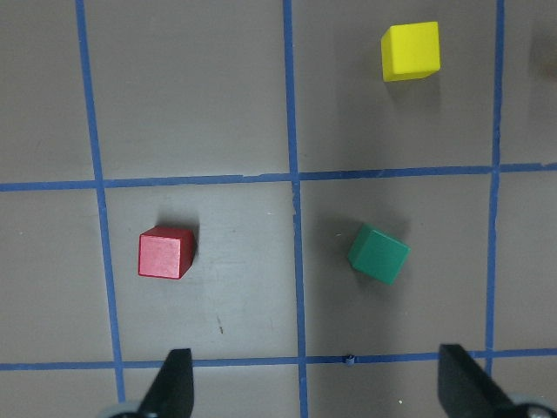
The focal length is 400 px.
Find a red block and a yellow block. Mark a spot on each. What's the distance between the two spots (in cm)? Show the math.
Red block: pixel (164, 252), depth ≈ 45.3 cm
Yellow block: pixel (412, 50), depth ≈ 41.7 cm
Offset across the image ≈ 34.0 cm
Depth offset = 45.3 - 41.7 = 3.6 cm
Straight-line distance = √(offset across the image² + depth offset²) = √(34.0² + 3.6²) = 34.2 cm
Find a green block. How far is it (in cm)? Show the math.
Position in the image: (379, 252)
Edge pixels: (367, 275), (387, 234)
Span in the image = √((387 - 367)² + (275 - 234)²) = 46 px
Real span ≈ 5.2 cm
Depth = focal length × real span / span in the image = 400 × 5.2 / 46 = 45.2 cm
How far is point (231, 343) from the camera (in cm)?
52.2
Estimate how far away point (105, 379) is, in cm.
53.3
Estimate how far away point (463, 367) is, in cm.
12.6
